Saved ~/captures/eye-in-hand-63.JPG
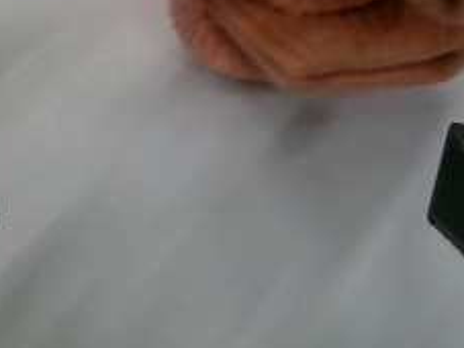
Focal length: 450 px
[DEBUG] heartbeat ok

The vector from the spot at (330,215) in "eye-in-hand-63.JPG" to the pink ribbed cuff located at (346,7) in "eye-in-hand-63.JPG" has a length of 5.9 centimeters.
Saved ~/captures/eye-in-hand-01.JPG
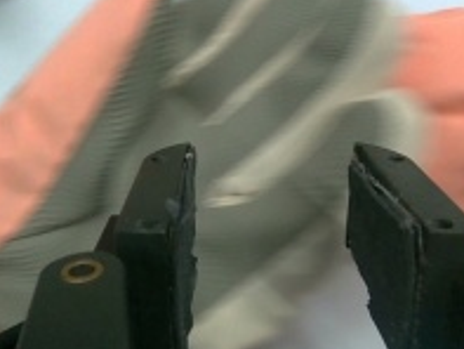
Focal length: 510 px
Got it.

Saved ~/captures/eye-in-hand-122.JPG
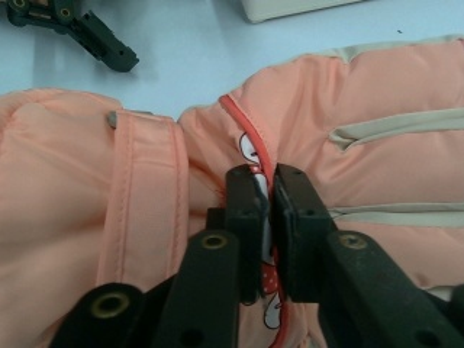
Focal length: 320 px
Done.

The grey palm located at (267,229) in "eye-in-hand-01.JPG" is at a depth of 14.5 centimeters.
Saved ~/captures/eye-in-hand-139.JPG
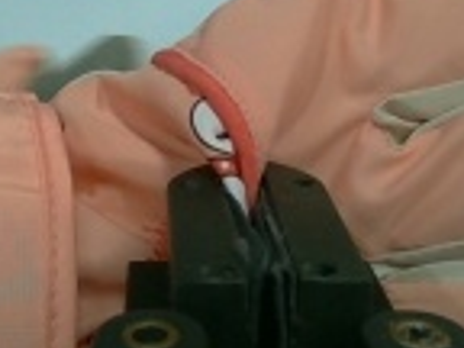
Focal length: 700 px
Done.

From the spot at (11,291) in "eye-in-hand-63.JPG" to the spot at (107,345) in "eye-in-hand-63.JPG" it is 2.9 centimeters.
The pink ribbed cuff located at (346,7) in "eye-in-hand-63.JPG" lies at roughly 12.0 centimeters from the camera.
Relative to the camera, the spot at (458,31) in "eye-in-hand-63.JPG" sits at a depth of 11.9 centimeters.
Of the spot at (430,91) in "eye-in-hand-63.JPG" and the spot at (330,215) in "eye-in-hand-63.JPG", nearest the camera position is the spot at (330,215) in "eye-in-hand-63.JPG".
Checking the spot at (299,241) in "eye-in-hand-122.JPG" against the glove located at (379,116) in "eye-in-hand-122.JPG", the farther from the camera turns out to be the glove located at (379,116) in "eye-in-hand-122.JPG".
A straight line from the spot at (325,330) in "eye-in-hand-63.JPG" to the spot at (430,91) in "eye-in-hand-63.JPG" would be 9.1 centimeters long.
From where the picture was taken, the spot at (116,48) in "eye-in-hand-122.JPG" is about 20.5 centimeters away.
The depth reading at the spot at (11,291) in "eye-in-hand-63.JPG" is 11.3 centimeters.
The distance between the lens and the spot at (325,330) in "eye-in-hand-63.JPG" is 12.5 centimeters.
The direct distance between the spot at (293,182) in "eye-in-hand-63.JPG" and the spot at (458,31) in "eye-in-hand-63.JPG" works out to 5.9 centimeters.
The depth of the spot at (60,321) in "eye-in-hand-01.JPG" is 6.2 centimeters.
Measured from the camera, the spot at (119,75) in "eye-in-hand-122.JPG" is 22.2 centimeters away.
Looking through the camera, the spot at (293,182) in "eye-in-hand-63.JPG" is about 13.8 centimeters away.
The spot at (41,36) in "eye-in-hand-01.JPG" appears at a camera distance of 24.1 centimeters.
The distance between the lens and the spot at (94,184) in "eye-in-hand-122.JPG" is 10.3 centimeters.
